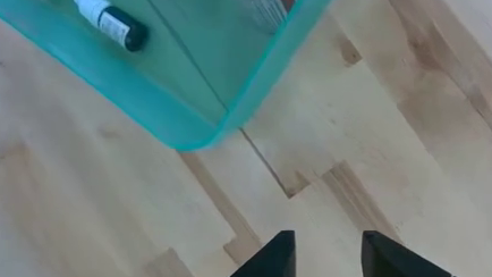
The gripper must shift which way to line up with the teal tray at pixel (x=191, y=86), left or right? Answer in JSON. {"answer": "left"}
I need to know whether the bottle at pixel (x=110, y=19) is less than 50 cm from the hand's fingertips. Answer in JSON. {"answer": true}
Forward distance along the approach axis, fingertips to the teal tray at pixel (x=191, y=86), in cm? A rough figure will do. Answer in JSON. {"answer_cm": 15}
Tool frame: the teal tray at pixel (x=191, y=86)'s up/down offset from the tool axis, in cm? A rough figure will do. Answer in JSON. Count down as positive. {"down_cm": -3}
